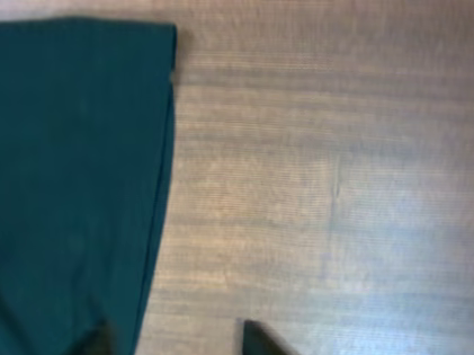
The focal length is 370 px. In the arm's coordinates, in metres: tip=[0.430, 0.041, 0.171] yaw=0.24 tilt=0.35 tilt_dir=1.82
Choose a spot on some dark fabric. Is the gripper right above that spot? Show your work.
Dark fabric: pixel (2, 120)
Going straight down, the gripper lands at: (187, 228)
Gap right in the image ≈ -0.137 m
Gap up in the image ≈ 0.080 m
Image right, in the arm's axes = (cos(yaw), sin(yaw)) = (cos(0.24), sin(0.24)) = (0.971, 0.238)
Image up, in the arm's axes = (-sin(yaw), cos(yaw)) = (-0.238, 0.971)
Move = gap right × image right + gap up × image up = -0.137 × (0.971, 0.238) + 0.080 × (-0.238, 0.971) = (-0.152, 0.045) m
New position = tip + move = (0.430, 0.041) + (-0.152, 0.045) = (0.278, 0.086) m
Length of the move = √((-0.152)² + 0.045²) = 0.159 m
Lined up (within 0.02 m)? 0.159 ≥ 0.02, so no
